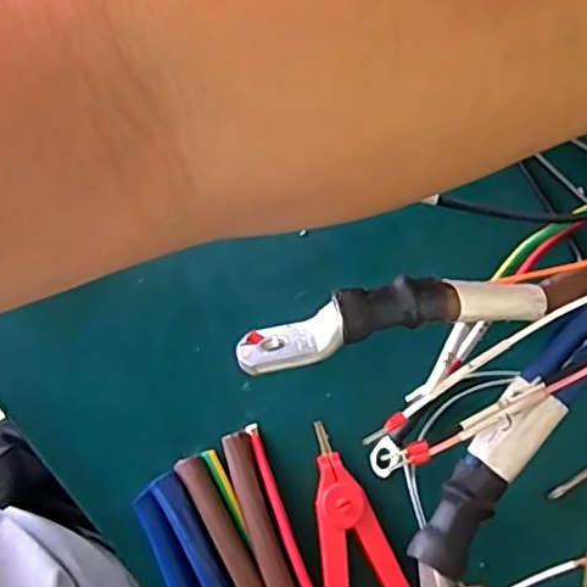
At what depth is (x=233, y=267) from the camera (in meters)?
0.290

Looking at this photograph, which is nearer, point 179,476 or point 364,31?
point 364,31

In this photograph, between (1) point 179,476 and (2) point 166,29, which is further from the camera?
(1) point 179,476

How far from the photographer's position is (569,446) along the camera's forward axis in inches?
10.46

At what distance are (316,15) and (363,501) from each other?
175 mm

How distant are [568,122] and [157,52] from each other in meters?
0.118

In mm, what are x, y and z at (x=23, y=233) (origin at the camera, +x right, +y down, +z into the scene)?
(-58, -13, 156)

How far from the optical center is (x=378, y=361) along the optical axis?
0.903ft

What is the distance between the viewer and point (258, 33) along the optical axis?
0.517ft

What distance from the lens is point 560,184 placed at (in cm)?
28.5

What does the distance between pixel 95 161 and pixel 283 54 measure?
0.049m

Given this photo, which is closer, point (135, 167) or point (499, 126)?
point (135, 167)

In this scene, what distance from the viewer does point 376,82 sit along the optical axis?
0.549ft

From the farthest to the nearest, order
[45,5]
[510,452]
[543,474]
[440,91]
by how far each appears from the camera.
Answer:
[543,474]
[510,452]
[440,91]
[45,5]

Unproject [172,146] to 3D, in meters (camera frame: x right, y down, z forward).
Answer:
(-0.029, -0.035, 0.168)

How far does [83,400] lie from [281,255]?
9.7 cm

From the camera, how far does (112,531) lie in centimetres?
26.7

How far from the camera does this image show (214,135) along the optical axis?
0.169m

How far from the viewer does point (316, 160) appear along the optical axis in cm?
17.8

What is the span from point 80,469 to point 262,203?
14.5 cm

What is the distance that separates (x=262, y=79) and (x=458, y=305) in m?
0.100

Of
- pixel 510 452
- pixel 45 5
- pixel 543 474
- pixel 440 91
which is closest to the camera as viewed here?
pixel 45 5

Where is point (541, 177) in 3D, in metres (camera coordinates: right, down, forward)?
(0.105, -0.049, 0.284)
